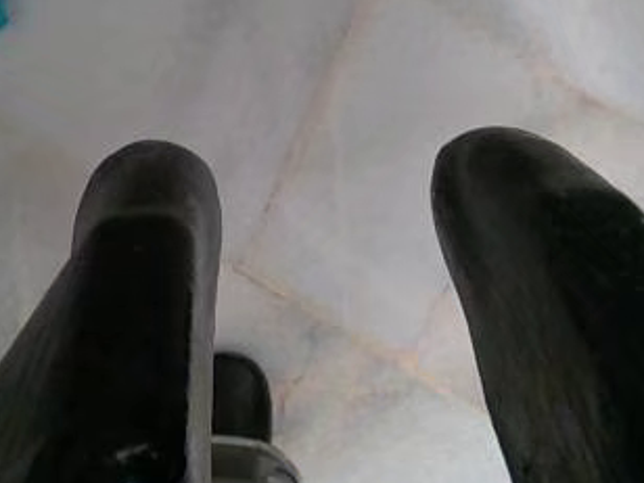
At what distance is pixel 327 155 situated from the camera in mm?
636

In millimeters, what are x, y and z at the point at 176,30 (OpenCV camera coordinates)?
(-112, -163, 629)

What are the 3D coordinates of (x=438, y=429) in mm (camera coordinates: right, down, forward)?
(82, 135, 641)

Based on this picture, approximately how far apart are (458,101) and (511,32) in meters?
0.067

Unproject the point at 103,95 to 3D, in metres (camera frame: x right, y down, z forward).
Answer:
(-0.168, -0.112, 0.625)

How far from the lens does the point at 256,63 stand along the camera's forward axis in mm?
633

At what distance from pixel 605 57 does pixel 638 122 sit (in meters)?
0.055

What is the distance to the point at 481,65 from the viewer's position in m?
0.645

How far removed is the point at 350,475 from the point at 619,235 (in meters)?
0.588

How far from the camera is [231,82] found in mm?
632

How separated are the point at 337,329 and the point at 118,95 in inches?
9.55

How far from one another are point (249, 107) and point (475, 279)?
0.556m

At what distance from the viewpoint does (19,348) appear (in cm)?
7.2

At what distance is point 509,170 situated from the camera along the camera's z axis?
0.295ft

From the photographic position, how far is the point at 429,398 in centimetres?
64.0

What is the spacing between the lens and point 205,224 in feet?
0.293

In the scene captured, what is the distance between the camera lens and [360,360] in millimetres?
637

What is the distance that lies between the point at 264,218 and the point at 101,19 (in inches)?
7.88
